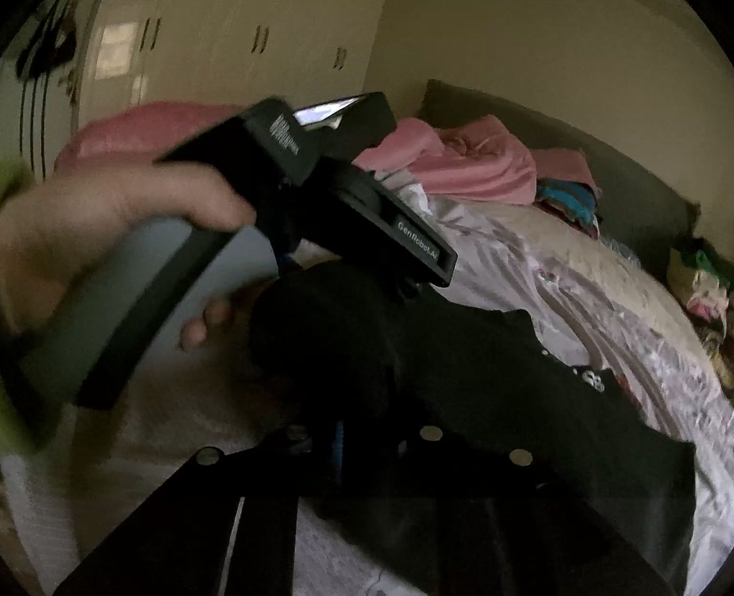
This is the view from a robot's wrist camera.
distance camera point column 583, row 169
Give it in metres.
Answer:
1.186m
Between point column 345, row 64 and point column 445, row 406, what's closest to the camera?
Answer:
point column 445, row 406
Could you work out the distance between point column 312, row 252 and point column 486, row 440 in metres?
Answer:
0.231m
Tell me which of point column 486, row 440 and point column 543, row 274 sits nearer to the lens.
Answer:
point column 486, row 440
